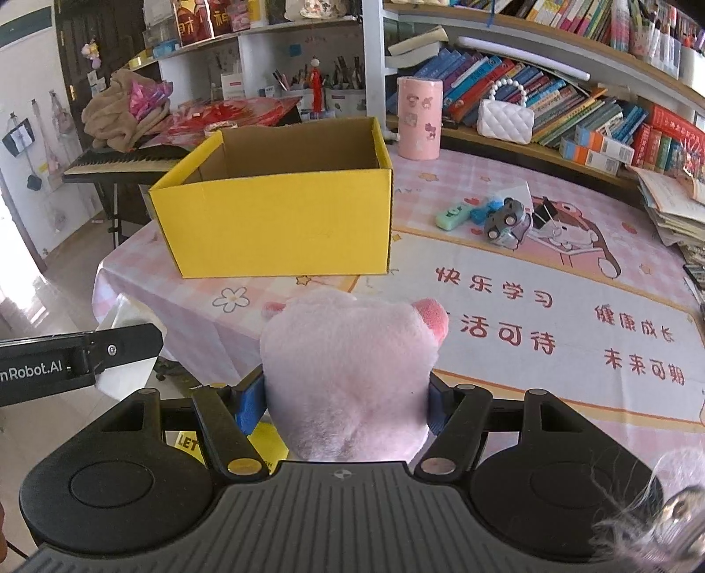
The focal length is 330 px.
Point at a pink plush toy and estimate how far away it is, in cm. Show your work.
Location: (346, 365)
Opposite edges: (263, 369), (427, 385)
Size in the image = sqrt((427 - 263)^2 + (385 - 369)^2) = 165 px
Physical size ≈ 5.8 cm
Depth = focal length * physical size / size in the image = 330 * 5.8 / 165 = 11.6 cm
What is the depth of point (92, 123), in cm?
81.7
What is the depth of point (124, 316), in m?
0.15
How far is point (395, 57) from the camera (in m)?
0.60
